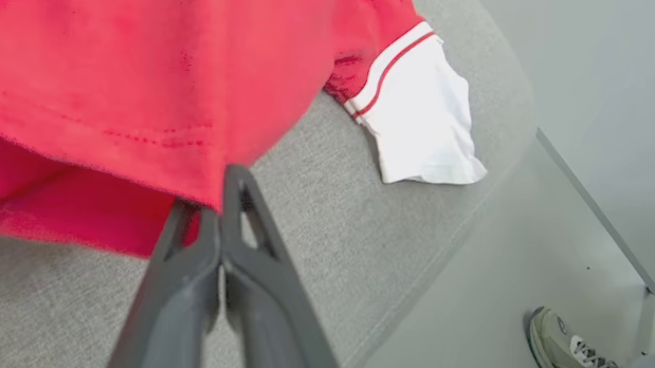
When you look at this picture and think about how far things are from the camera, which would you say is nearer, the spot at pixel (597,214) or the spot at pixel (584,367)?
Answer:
the spot at pixel (584,367)
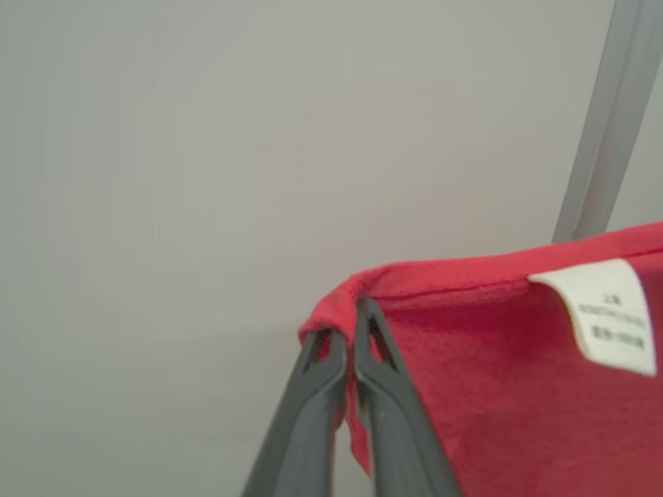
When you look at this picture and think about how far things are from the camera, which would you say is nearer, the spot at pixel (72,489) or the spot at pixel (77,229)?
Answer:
the spot at pixel (77,229)
